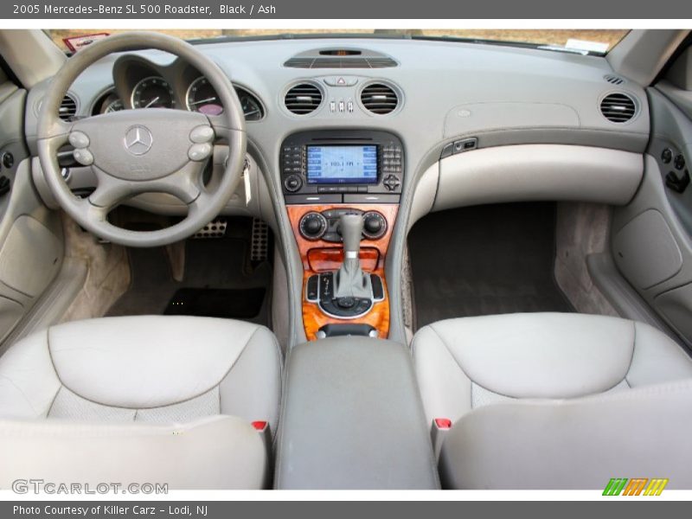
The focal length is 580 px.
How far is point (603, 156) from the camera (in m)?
1.35
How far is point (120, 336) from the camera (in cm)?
106.4
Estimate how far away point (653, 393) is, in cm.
64.8
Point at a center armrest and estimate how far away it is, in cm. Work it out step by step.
Pixel: (353, 418)
Opposite edges: (303, 345), (400, 487)
Apparent size = √((400 − 303)² + (487 − 345)²) = 172 px
True size ≈ 23.3 cm
Distance = focal length × true size / apparent size = 580 × 23.3 / 172 = 78.6 cm
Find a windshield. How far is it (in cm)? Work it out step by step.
Pixel: (509, 37)
Opposite edges: (50, 33), (621, 37)
Apparent size = √((621 − 50)² + (37 − 33)²) = 571 px
True size ≈ 141.8 cm
Distance = focal length × true size / apparent size = 580 × 141.8 / 571 = 144.0 cm
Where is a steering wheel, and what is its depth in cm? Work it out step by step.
Pixel: (143, 147)
Opposite edges: (39, 137), (243, 157)
Apparent size = √((243 − 39)² + (157 − 137)²) = 205 px
True size ≈ 38.8 cm
Distance = focal length × true size / apparent size = 580 × 38.8 / 205 = 109.8 cm
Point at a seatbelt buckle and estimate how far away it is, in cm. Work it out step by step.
Pixel: (267, 443)
Opposite edges: (261, 419), (270, 484)
Apparent size = √((270 − 261)² + (484 − 419)²) = 66 px
True size ≈ 9.7 cm
Distance = focal length × true size / apparent size = 580 × 9.7 / 66 = 85.2 cm
